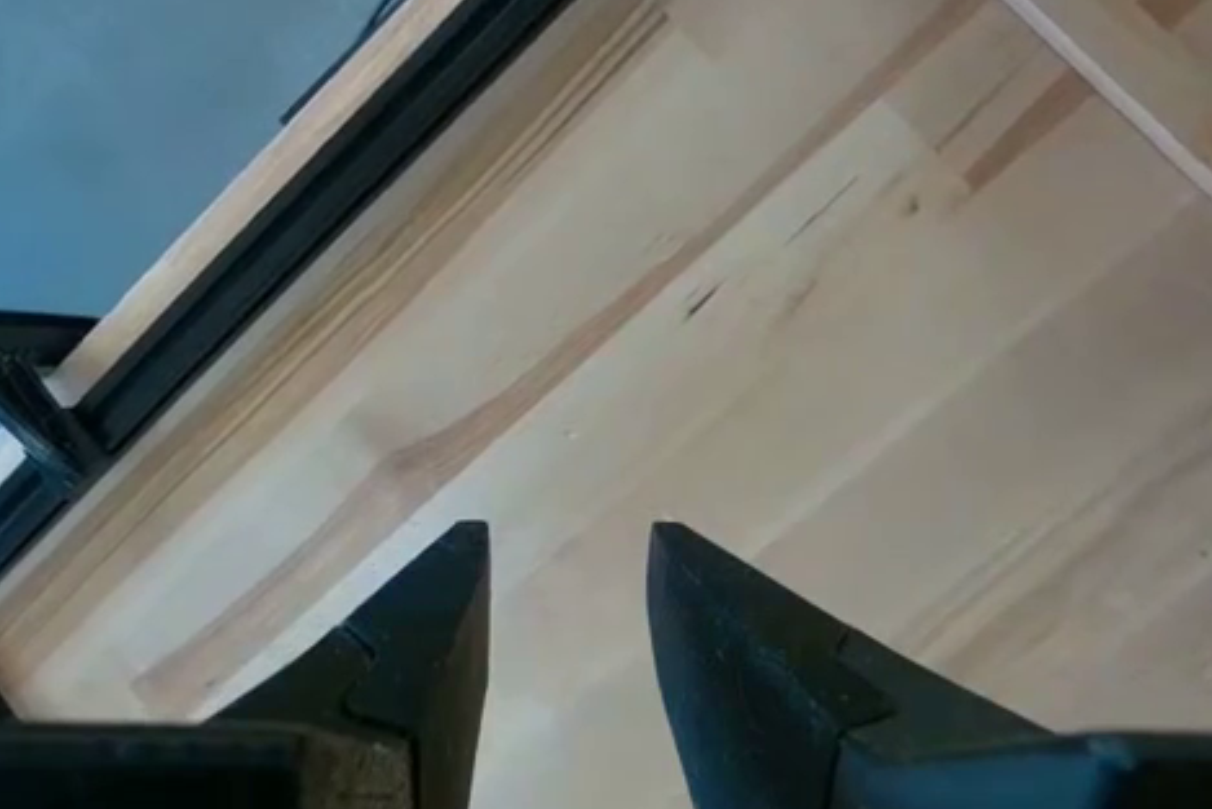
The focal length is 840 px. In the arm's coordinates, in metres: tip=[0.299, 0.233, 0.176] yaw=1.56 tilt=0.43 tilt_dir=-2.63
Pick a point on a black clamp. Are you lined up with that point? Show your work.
Black clamp: at (21, 368)
Going straight down, the gripper lands at: (654, 482)
Gap right in the image ≈ -0.231 m
Gap up in the image ≈ 0.043 m
Image right, in the arm's axes = (cos(yaw), sin(yaw)) = (cos(1.56), sin(1.56)) = (0.011, 1.000)
Image up, in the arm's axes = (-sin(yaw), cos(yaw)) = (-1.000, 0.011)
Move = gap right * image right + gap up * image up = -0.231 * (0.011, 1.000) + 0.043 * (-1.000, 0.011) = (-0.046, -0.231) m
Goal = tip + move = (0.299, 0.233) + (-0.046, -0.231) = (0.253, 0.002) m
Distance to move = sqrt((-0.046)^2 + (-0.231)^2) = 0.236 m
Lined up (within 0.02 m)? 0.236 >= 0.02, so no
